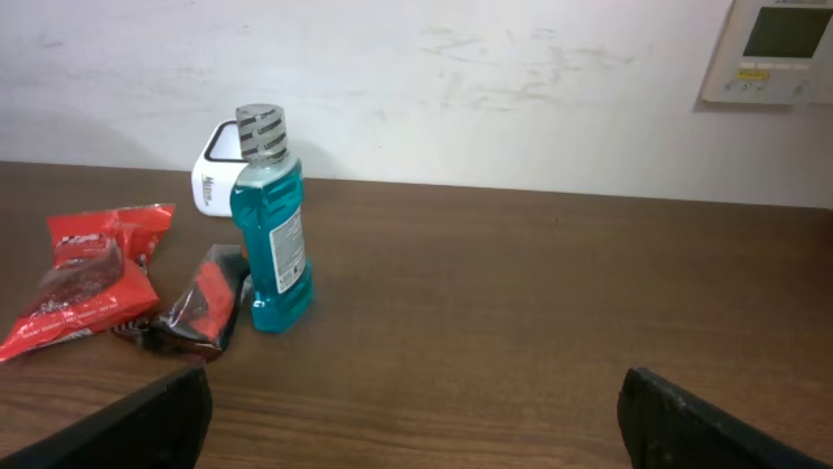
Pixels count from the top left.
From the camera's view, which way, left or right, would the gripper need to slide to meet the bottle @ 267,193?
Answer: left
Which of the image's two halves, left or right, should you print if you want the bottle @ 267,193 in the print?
Answer: left
